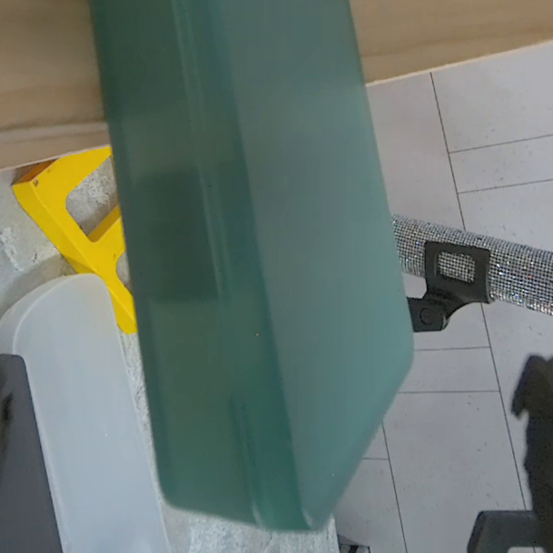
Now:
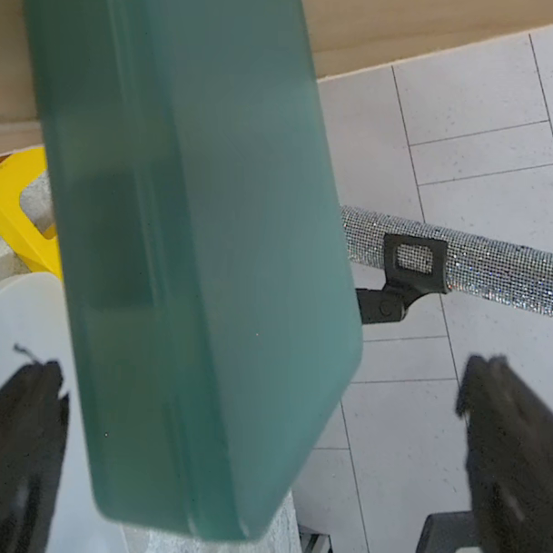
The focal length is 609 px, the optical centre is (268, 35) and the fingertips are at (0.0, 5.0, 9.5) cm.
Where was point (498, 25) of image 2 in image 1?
[549, 29]
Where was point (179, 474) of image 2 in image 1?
[243, 464]
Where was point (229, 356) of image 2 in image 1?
[289, 351]
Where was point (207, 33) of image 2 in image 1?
[264, 37]
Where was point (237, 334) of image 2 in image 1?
[296, 331]
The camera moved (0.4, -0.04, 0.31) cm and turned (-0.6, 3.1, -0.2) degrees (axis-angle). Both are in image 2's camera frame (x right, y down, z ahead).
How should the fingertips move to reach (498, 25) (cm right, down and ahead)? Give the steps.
Same point in image 1: (549, 29)
Lens distortion: small
Without the rotation = (549, 29) rotated by (0.6, -3.1, 0.2) degrees = (510, 24)
Disparity in x = 510 - 498 = 12 px
Pixels from centre = 510 - 268 = 242 px
Depth = (focal length * move right - pixels from centre * move ahead) / disparity = (609 * 0.4 - 242 * 0.31) / 12 = (243.6 - 75.02) / 12 = 168.58 / 12 = 14.0 cm
Right of the camera = (x - centre x) * depth / focal length = (498 - 268) * 14.0 / 609 = 5.3 cm
Down from the camera = (y - centre y) * depth / focal length = (25 - 35) * 14.0 / 609 = -0.2 cm
From the fingertips = (right, down, depth) - fingertips = (5.3, -0.2, 14.0) - (0.0, 5.0, 9.5) = (5.3, -5.2, 4.5) cm
Would closing now pinch that exact spot? no
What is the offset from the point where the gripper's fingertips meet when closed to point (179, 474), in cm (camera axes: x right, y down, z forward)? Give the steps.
Same point in image 1: (243, 464)
Lens distortion: small
Without the rotation = (243, 464) rotated by (0.6, -3.1, 0.2) degrees = (209, 456)
Disparity in x = 209 - 179 = 30 px
Pixels from centre = 209 - 268 = -59 px
Depth = (focal length * move right - pixels from centre * move ahead) / disparity = (609 * 0.4 - (-59) * 0.31) / 30 = (243.6 - (-18.29)) / 30 = 261.89 / 30 = 8.7 cm
Right of the camera: about -1.3 cm
Down from the camera: about 5.9 cm
From the fingertips = (right, down, depth) - fingertips = (-1.3, 5.9, 8.7) - (0.0, 5.0, 9.5) = (-1.3, 0.9, -0.8) cm
Would closing now pinch that exact spot? yes
